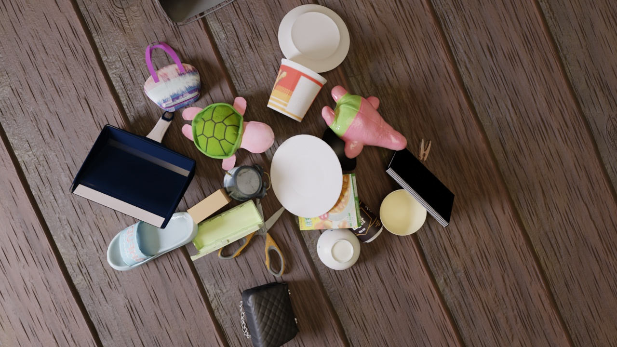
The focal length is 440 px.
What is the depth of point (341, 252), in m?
1.112
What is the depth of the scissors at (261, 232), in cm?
114.6
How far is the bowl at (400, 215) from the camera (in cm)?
114.9
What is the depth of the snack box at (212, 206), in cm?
108.1
